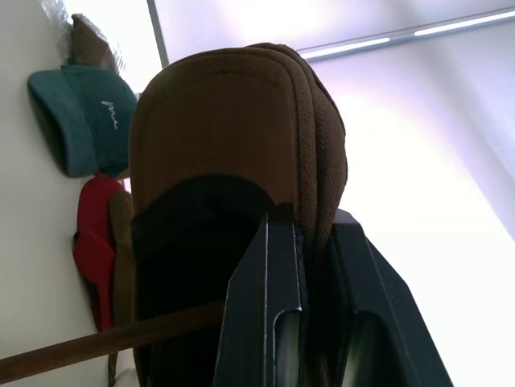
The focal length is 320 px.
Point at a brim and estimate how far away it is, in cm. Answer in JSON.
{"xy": [49, 86], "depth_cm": 44.0}
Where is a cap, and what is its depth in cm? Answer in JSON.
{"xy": [99, 104], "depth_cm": 48.0}
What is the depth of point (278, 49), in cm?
11.6
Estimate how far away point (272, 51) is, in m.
0.11
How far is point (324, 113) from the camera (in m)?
0.09
